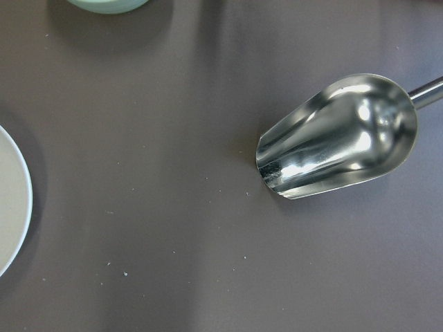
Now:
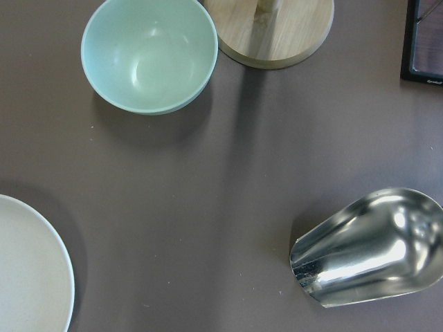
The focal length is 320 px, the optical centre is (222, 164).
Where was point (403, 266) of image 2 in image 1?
[367, 156]
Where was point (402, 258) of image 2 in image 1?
[366, 149]
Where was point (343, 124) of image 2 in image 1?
[308, 26]
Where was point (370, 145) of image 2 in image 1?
[336, 46]
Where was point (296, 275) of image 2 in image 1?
[262, 176]
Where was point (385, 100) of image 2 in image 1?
[350, 1]
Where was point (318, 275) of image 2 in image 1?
[281, 171]
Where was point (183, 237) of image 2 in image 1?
[146, 143]
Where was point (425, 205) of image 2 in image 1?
[390, 94]
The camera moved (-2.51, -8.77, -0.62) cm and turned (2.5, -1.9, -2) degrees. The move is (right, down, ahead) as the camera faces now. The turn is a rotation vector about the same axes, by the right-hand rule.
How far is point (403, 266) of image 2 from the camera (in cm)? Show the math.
Match in image 1: (367, 156)
Lens distortion: small
Without the rotation = (367, 156) rotated by (-2.5, 1.9, 2) degrees = (380, 175)
Disparity in y = 175 - 266 = -91 px
Pixels from centre = 175 - 164 = 11 px
Depth = (focal length * move down - pixels from centre * move ahead) / disparity = (320 * (-8.77) - 11 * (-0.62)) / (-91) = (-2806.4 - (-6.82)) / (-91) = -2799.58 / (-91) = 30.8 cm
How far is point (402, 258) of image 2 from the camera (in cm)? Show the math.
Match in image 1: (366, 149)
Lens distortion: small
Without the rotation = (366, 149) rotated by (-2.5, 1.9, 2) degrees = (379, 168)
Disparity in y = 168 - 258 = -90 px
Pixels from centre = 168 - 164 = 4 px
Depth = (focal length * move down - pixels from centre * move ahead) / disparity = (320 * (-8.77) - 4 * (-0.62)) / (-90) = (-2806.4 - (-2.48)) / (-90) = -2803.92 / (-90) = 31.2 cm
